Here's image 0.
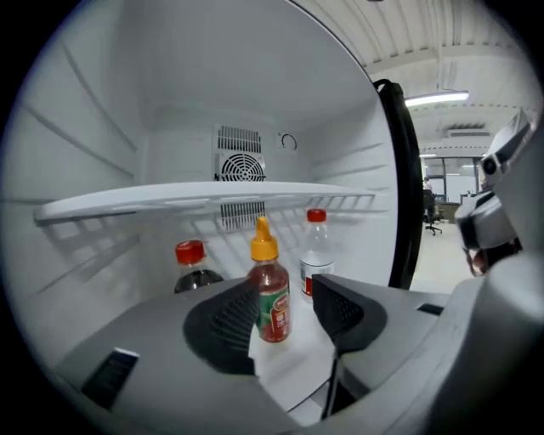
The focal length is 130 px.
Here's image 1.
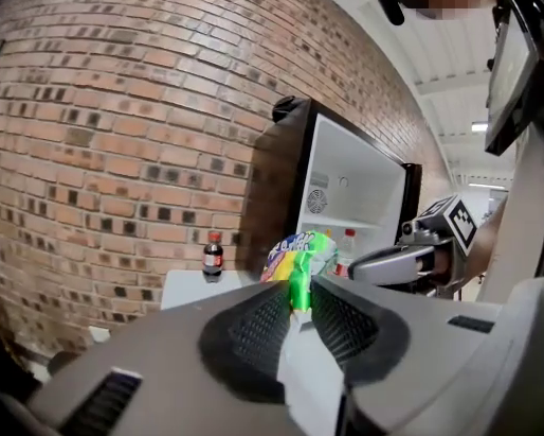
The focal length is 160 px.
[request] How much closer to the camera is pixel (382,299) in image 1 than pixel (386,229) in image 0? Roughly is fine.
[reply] 13 centimetres
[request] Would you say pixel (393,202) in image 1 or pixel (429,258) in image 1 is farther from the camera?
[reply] pixel (393,202) in image 1
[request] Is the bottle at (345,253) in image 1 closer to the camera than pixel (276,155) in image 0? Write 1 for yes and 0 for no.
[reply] 0
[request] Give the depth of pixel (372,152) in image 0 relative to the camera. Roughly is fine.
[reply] approx. 19 centimetres
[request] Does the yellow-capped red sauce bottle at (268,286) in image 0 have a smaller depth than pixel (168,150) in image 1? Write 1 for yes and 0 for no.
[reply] 1
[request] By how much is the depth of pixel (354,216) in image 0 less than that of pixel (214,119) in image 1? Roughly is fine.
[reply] 21 centimetres
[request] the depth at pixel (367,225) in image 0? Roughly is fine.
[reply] approx. 22 centimetres
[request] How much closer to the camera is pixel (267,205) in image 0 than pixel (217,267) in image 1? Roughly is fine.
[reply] 21 centimetres
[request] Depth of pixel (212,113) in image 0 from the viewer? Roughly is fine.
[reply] approx. 18 centimetres
